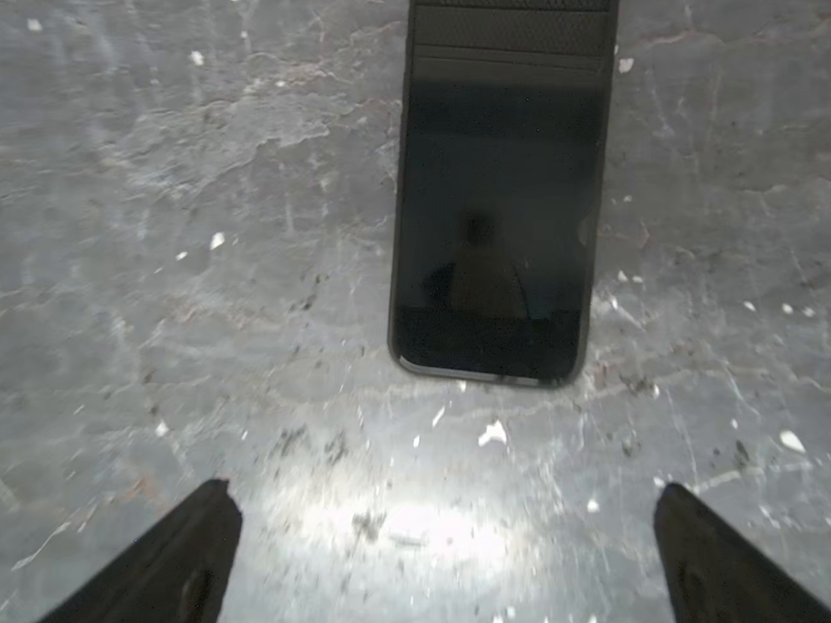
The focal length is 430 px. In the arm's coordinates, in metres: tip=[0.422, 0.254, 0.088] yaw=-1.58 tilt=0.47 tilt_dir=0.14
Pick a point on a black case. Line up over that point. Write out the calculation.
Black case: at (537, 46)
Going straight down, the gripper lands at: (466, 397)
Offset right in the picture ~ 0.026 m
Offset up in the picture ~ 0.123 m
Picture right, in the arm's axes = (cos(yaw), sin(yaw)) = (cos(-1.58), sin(-1.58)) = (-0.009, -1.000)
Picture up, in the arm's axes = (-sin(yaw), cos(yaw)) = (1.000, -0.009)
Move = offset right * picture right + offset up * picture up = 0.026 * (-0.009, -1.000) + 0.123 * (1.000, -0.009) = (0.123, -0.027) m
New position = tip + move = (0.422, 0.254) + (0.123, -0.027) = (0.545, 0.227) m
Distance to move = sqrt(0.123**2 + (-0.027)**2) = 0.126 m
Lined up already (within 0.02 m)? 0.126 >= 0.02, so no
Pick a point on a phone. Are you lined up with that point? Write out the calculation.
Phone: at (512, 17)
Going straight down, the gripper lands at: (466, 397)
Offset right in the picture ~ 0.017 m
Offset up in the picture ~ 0.133 m
Picture right, in the arm's axes = (cos(yaw), sin(yaw)) = (cos(-1.58), sin(-1.58)) = (-0.009, -1.000)
Picture up, in the arm's axes = (-sin(yaw), cos(yaw)) = (1.000, -0.009)
Move = offset right * picture right + offset up * picture up = 0.017 * (-0.009, -1.000) + 0.133 * (1.000, -0.009) = (0.133, -0.018) m
New position = tip + move = (0.422, 0.254) + (0.133, -0.018) = (0.555, 0.236) m
Distance to move = sqrt(0.133**2 + (-0.018)**2) = 0.134 m
Lined up (within 0.02 m)? 0.134 >= 0.02, so no
